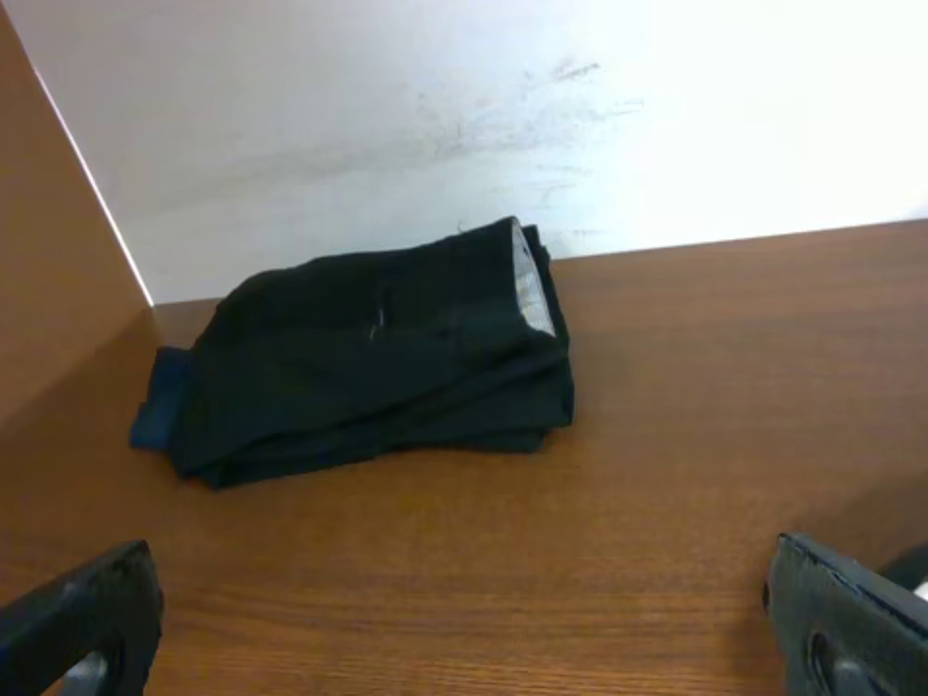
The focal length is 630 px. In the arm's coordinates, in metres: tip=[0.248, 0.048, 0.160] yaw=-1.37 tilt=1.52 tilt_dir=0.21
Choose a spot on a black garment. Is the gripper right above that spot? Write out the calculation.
Black garment: pixel (370, 354)
Where the gripper would land: below the image
Gap right in the image ~ -0.085 m
Gap up in the image ~ 0.283 m
Image right, in the arm's axes = (cos(yaw), sin(yaw)) = (cos(-1.37), sin(-1.37)) = (0.199, -0.980)
Image up, in the arm's axes = (-sin(yaw), cos(yaw)) = (0.980, 0.199)
Move = gap right * image right + gap up * image up = -0.085 * (0.199, -0.980) + 0.283 * (0.980, 0.199) = (0.260, 0.140) m
Goal = tip + move = (0.248, 0.048) + (0.260, 0.140) = (0.508, 0.188) m
Length of the move = sqrt(0.260**2 + 0.140**2) = 0.295 m
Lined up (within 0.02 m)? 0.295 >= 0.02, so no
